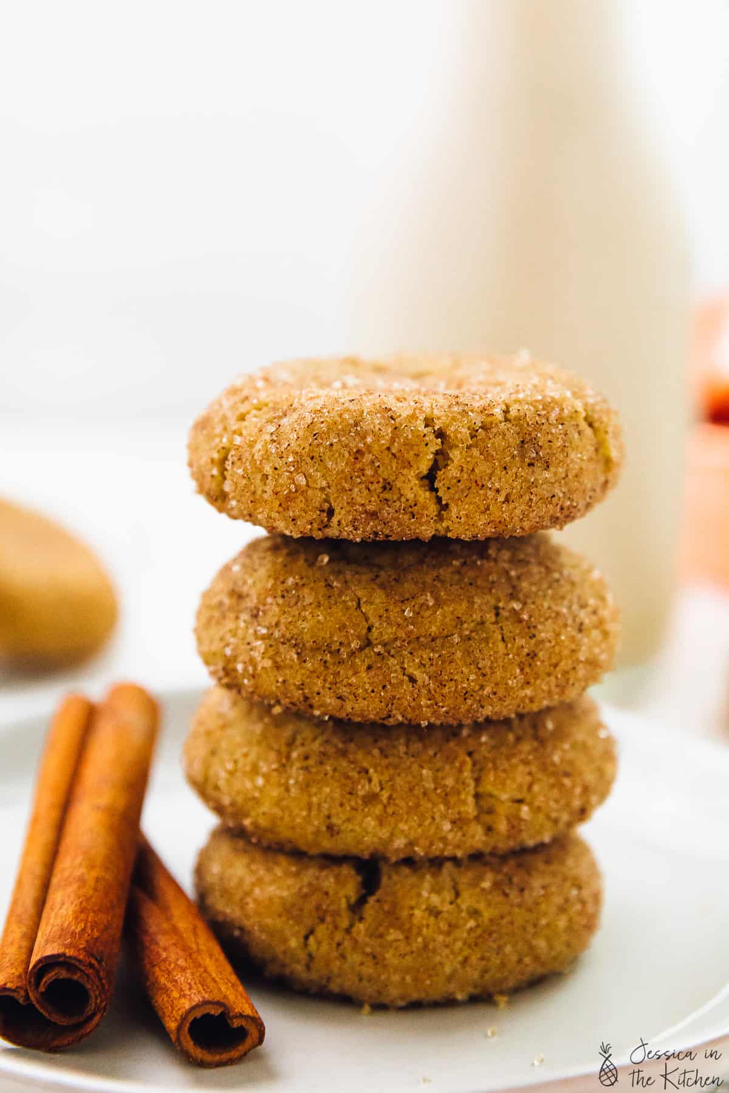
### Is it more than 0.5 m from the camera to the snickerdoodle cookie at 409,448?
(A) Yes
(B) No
B

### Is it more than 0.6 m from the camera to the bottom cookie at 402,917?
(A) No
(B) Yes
A

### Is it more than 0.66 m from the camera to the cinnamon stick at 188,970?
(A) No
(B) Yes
A

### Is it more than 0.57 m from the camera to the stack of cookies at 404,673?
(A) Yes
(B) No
B

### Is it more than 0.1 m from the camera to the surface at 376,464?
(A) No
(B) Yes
B

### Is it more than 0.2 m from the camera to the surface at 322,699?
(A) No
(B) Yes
B

